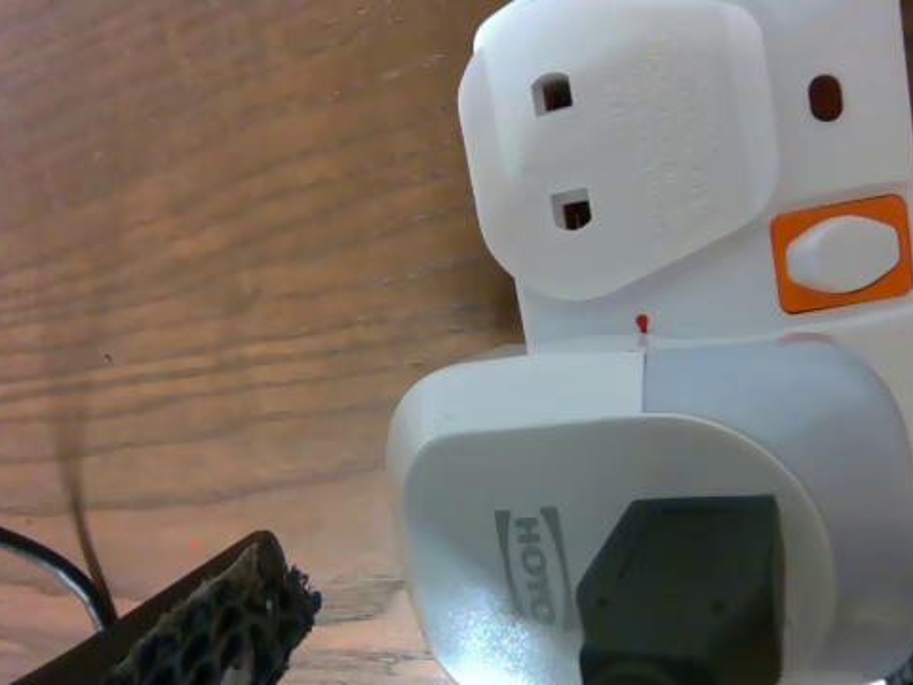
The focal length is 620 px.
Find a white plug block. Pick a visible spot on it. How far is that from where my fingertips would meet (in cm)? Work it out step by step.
Where the fingertips would meet: at (548, 566), depth ~ 9.5 cm
White plug block: at (613, 134), depth ~ 9.6 cm
Ahead = object depth - fingertip depth = 9.6 - 9.5 = 0.1 cm
Right of the fingertips ~ 1.0 cm
Down from the fingertips ~ -6.7 cm
Total distance = sqrt(ahead**2 + right**2 + down**2) = sqrt(0.1**2 + 1.0**2 + (-6.7)**2) = 6.8 cm
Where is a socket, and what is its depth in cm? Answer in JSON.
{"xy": [870, 160], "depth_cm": 9.3}
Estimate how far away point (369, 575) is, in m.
0.159
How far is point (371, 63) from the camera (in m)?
0.137
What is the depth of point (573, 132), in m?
0.098
